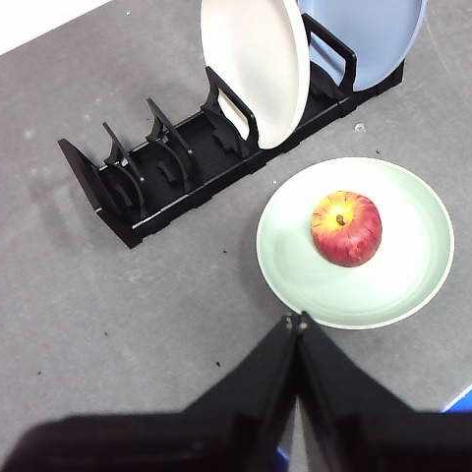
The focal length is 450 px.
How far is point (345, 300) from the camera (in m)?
0.446
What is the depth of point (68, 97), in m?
0.641
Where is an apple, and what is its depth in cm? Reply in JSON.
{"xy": [346, 228], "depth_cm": 41.5}
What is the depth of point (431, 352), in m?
0.418
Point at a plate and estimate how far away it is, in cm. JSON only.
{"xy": [375, 294], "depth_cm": 44.5}
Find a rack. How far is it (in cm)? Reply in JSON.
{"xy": [146, 186], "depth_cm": 52.9}
